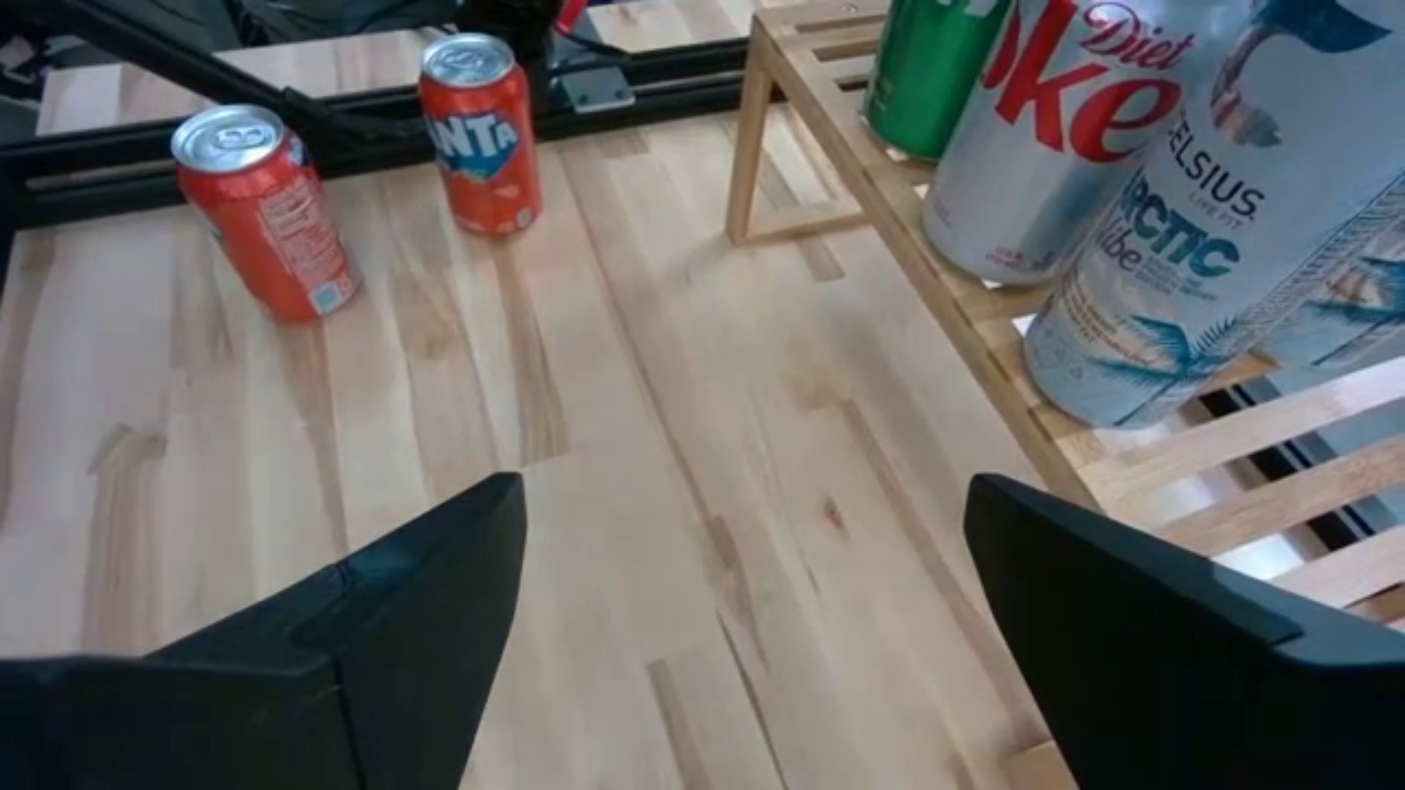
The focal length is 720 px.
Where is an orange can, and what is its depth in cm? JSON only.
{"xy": [475, 95], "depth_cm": 41.4}
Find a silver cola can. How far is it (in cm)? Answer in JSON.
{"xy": [1094, 64], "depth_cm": 20.5}
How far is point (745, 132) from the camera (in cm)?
44.8
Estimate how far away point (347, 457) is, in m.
0.41
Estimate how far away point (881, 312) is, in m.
0.49
